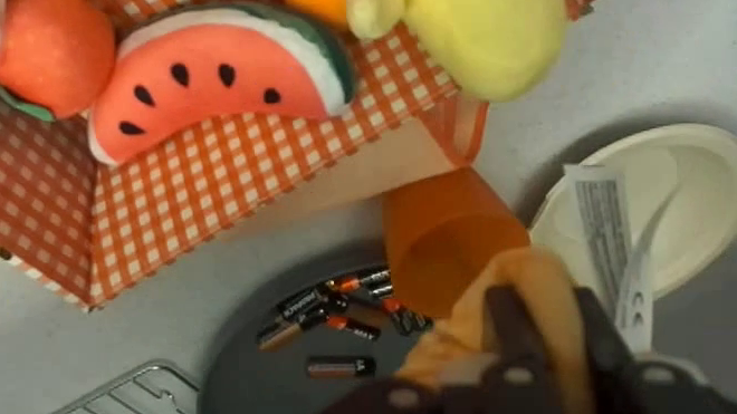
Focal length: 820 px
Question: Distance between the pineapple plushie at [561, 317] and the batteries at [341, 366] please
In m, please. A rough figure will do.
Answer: 0.43

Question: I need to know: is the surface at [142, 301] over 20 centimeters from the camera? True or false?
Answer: true

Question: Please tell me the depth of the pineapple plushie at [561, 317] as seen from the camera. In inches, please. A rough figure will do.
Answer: 6

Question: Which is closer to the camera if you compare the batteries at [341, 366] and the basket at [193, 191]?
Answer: basket

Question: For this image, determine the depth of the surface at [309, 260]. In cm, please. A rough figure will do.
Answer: 51

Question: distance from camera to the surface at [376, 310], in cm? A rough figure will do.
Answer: 53

